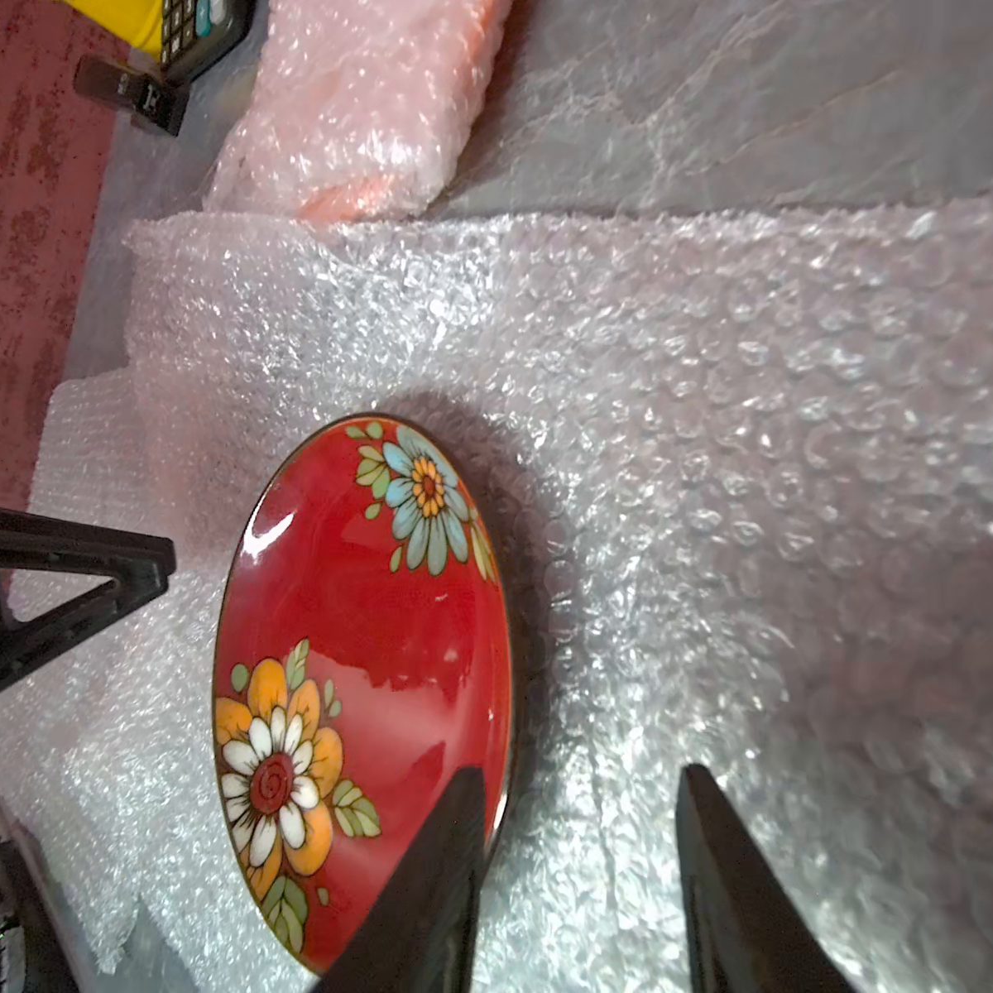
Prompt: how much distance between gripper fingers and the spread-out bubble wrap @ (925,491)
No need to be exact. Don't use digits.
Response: Nine centimetres.

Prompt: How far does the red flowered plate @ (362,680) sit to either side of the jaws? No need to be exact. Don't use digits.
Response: Seven centimetres to the left.

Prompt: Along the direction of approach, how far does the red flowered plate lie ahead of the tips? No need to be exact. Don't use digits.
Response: Eight centimetres.

